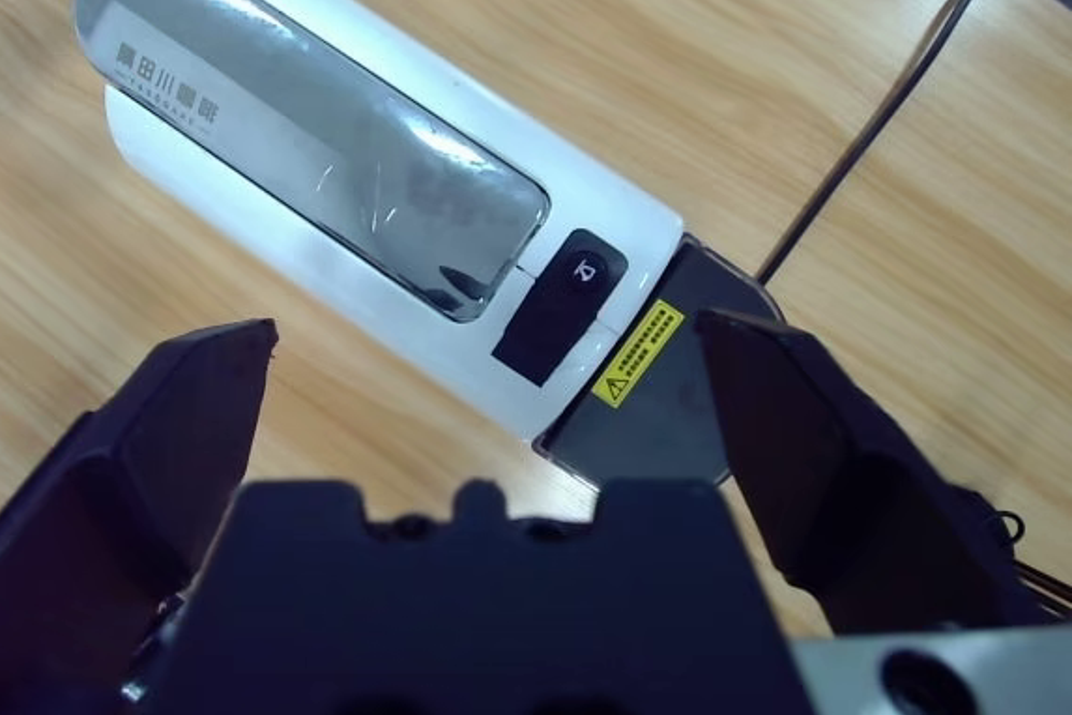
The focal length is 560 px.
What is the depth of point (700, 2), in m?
0.368
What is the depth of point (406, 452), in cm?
40.0
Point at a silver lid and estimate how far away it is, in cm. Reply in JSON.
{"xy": [317, 120], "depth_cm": 17.3}
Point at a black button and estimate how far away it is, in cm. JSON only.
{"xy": [562, 298], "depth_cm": 16.7}
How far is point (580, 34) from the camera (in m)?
0.376
